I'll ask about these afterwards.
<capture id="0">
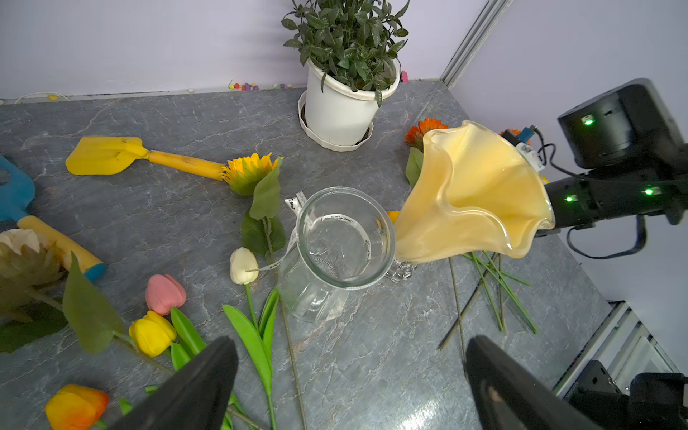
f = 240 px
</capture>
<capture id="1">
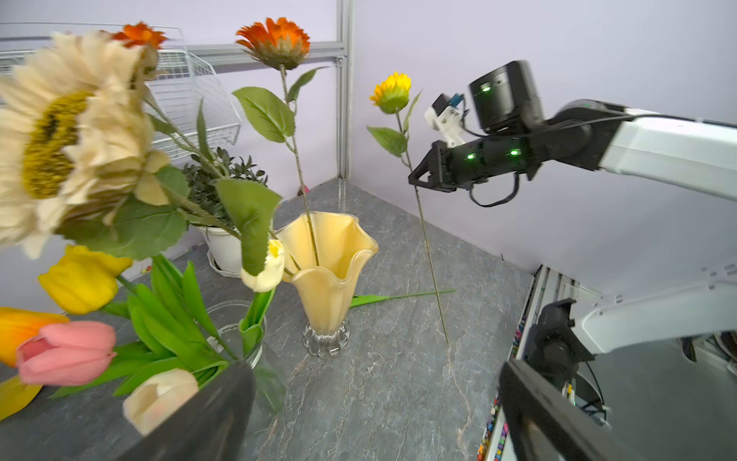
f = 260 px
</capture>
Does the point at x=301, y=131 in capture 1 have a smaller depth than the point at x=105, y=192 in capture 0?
No.
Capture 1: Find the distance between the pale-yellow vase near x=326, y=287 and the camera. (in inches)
13.5 inches.
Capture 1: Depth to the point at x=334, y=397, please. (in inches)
16.7 inches.
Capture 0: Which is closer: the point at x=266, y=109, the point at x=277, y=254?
The point at x=277, y=254.
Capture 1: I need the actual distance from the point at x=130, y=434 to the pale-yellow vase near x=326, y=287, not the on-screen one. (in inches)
13.7 inches.
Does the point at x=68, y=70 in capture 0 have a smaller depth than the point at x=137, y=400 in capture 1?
No.
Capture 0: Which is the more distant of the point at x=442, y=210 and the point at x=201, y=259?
The point at x=201, y=259.
